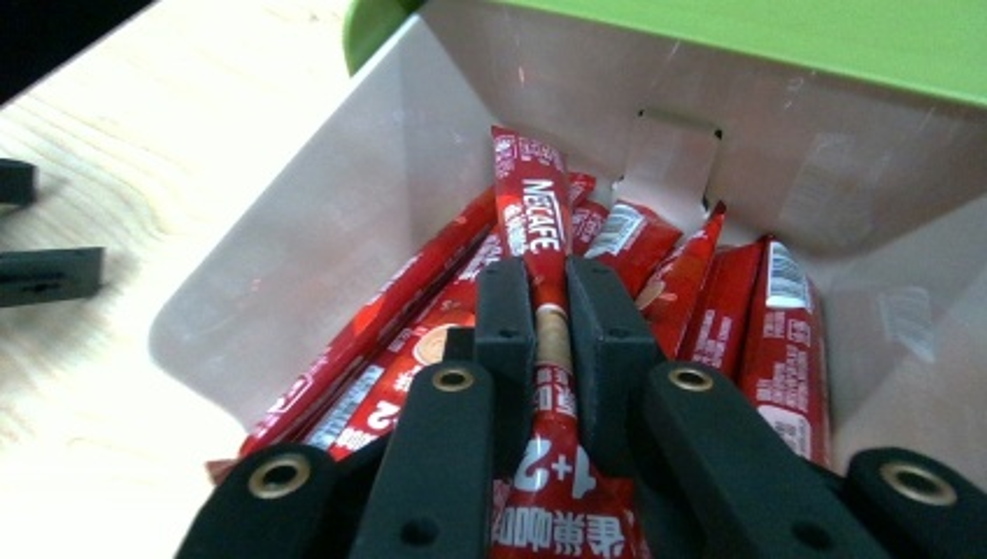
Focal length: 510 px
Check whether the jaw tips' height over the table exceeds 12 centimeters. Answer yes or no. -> No
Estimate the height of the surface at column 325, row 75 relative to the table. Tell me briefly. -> Relative to the table, the height of the surface at column 325, row 75 is 0.0 centimeters.
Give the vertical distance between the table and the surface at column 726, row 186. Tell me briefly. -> The surface at column 726, row 186 is 6.0 centimeters above the table.
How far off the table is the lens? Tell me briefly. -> The lens's height over the table is 18.9 centimeters.
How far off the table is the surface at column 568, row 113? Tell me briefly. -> Measured up from the table, the surface at column 568, row 113 is at 7.4 centimeters.
